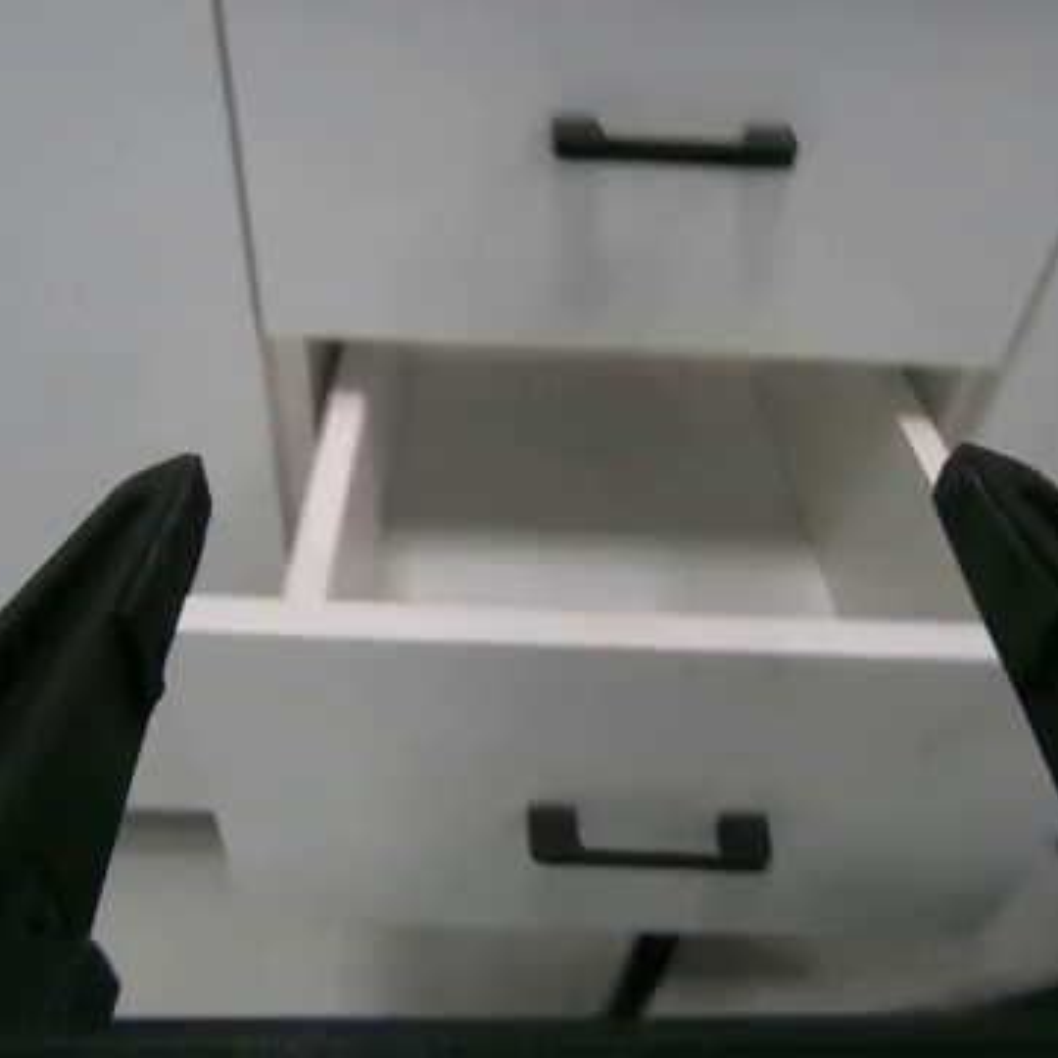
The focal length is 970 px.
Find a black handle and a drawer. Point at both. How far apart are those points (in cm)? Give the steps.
Black handle: at (765, 148), depth ≈ 39.4 cm
Drawer: at (439, 236), depth ≈ 42.3 cm
Offset in the image plane ≈ 13.8 cm
Depth offset = 42.3 - 39.4 = 2.9 cm
Distance = √(offset in the image plane² + depth offset²) = √(13.8² + 2.9²) = 14.1 cm
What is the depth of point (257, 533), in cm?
52.3
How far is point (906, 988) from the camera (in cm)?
57.5
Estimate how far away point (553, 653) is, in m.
0.31
